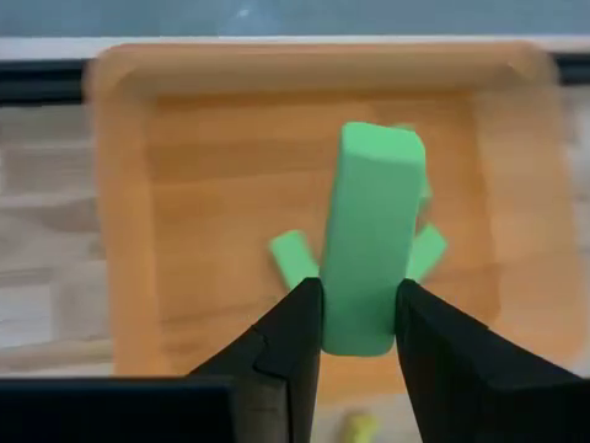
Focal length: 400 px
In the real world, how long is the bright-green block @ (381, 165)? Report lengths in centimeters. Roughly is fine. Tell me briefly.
Somewhere around 6 centimetres.
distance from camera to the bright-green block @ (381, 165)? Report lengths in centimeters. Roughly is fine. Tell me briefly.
Maybe 10 centimetres.
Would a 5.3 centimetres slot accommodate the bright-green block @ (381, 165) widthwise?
Yes
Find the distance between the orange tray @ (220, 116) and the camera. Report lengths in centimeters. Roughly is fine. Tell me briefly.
The depth is 27 centimetres.
